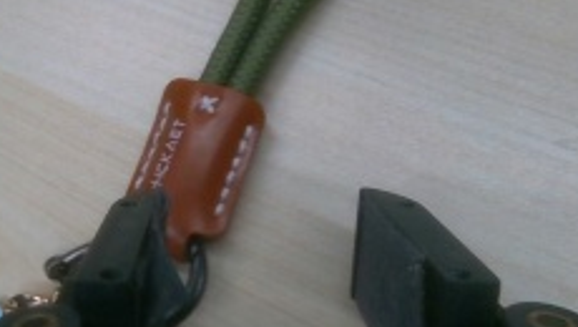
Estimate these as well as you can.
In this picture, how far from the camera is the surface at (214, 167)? 118 millimetres.
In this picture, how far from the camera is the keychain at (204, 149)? 118 millimetres.
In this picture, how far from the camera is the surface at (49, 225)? 131 millimetres.
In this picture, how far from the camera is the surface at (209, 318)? 122 millimetres.
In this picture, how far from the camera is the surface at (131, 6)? 141 millimetres.
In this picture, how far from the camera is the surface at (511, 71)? 128 millimetres.
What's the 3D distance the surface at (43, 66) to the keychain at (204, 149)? 57 millimetres.
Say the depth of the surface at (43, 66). 140 millimetres.
